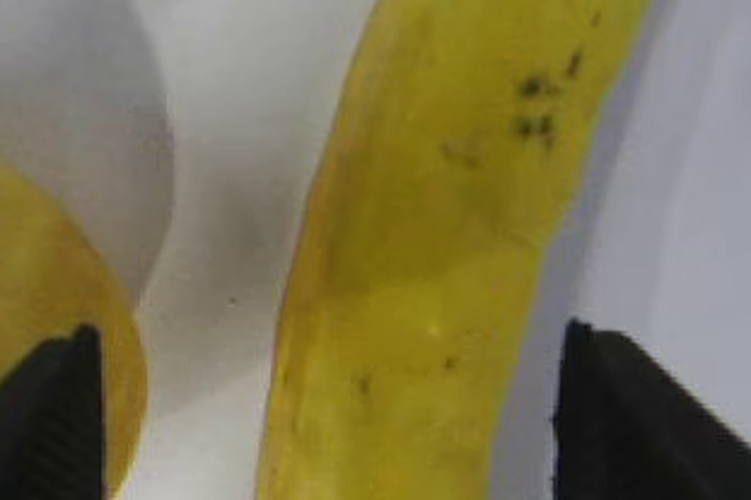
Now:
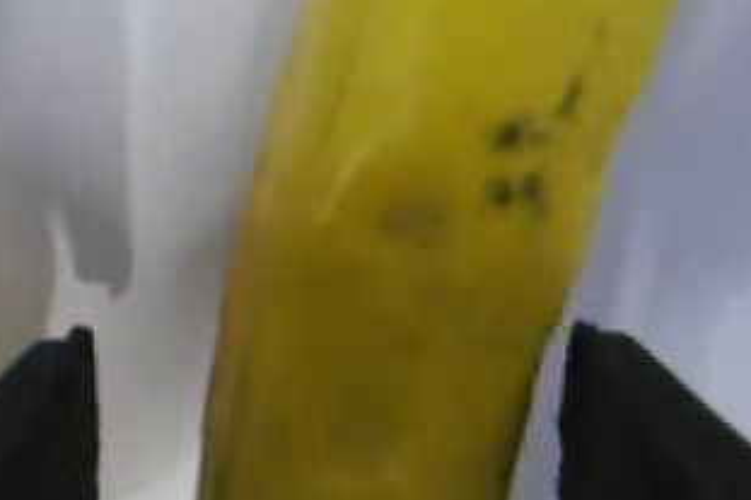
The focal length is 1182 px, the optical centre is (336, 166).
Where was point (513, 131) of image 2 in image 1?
[534, 85]
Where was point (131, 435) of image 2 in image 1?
[212, 342]
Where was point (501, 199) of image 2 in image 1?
[523, 132]
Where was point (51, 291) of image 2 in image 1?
[163, 219]
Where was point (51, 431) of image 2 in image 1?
on the gripper
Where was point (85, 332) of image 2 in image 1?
on the gripper
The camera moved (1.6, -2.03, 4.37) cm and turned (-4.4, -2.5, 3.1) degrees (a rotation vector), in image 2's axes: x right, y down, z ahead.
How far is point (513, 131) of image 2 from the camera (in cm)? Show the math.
Match in image 1: (534, 85)
Lens distortion: small
With the camera's turn undone = (534, 85) rotated by (4.4, 2.5, -3.1) degrees = (582, -20)
Shift in y = -20 − 131 = -151 px
Pixels from centre = -20 − 166 = -186 px
Depth = (focal length × move down − pixels from centre × move ahead) / shift = (1182 × (-2.03) − (-186) × 4.37) / (-151) = (-2399.46 − (-812.82)) / (-151) = -1586.64 / (-151) = 10.5 cm
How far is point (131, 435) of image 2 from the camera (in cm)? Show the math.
Match in image 1: (212, 342)
Lens distortion: small
With the camera's turn undone = (212, 342) rotated by (4.4, 2.5, -3.1) degrees = (272, 255)
Shift in y = 255 − 435 = -180 px
Pixels from centre = 255 − 166 = 89 px
Depth = (focal length × move down − pixels from centre × move ahead) / shift = (1182 × (-2.03) − 89 × 4.37) / (-180) = (-2399.46 − 388.93) / (-180) = -2788.39 / (-180) = 15.5 cm
